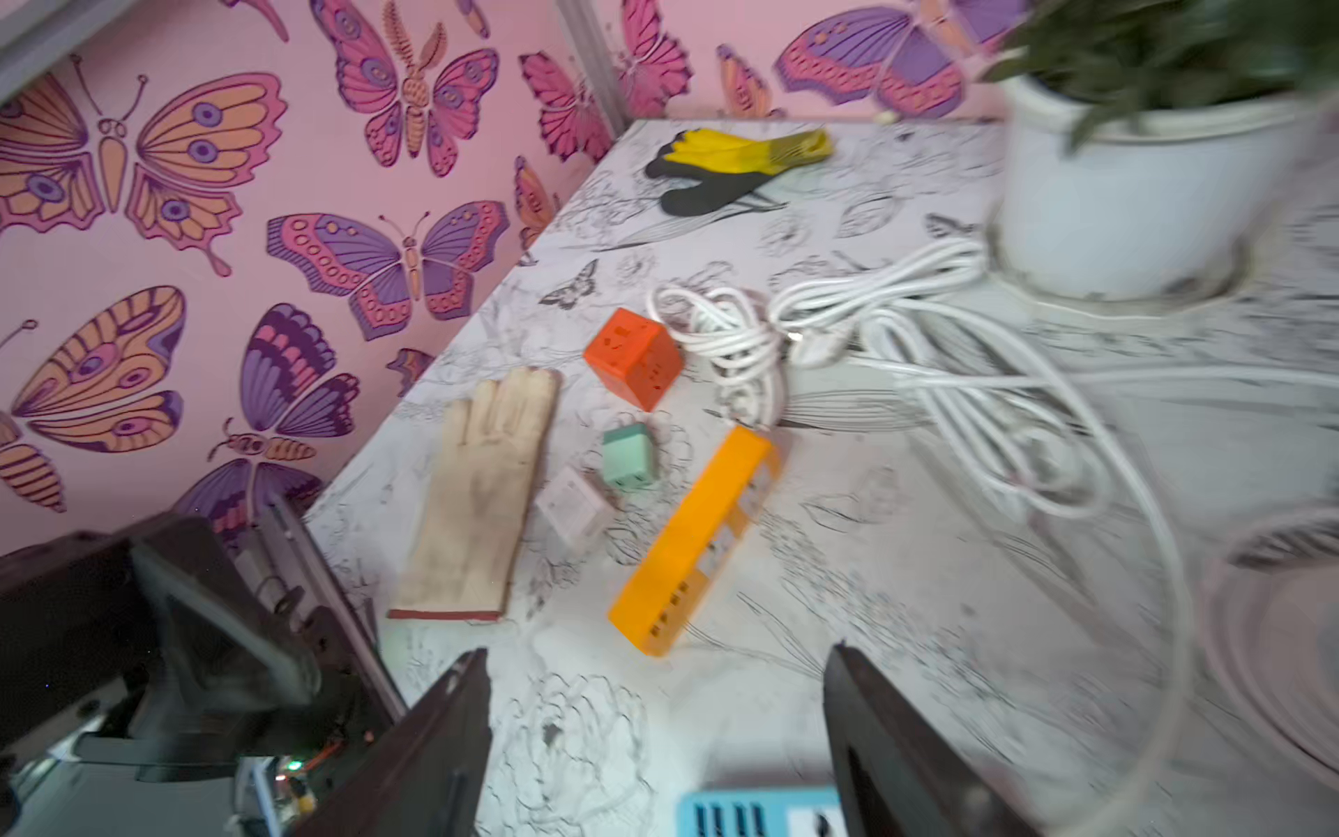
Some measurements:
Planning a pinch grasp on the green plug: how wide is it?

4.9cm

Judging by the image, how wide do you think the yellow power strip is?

5.1cm

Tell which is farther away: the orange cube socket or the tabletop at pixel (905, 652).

the orange cube socket

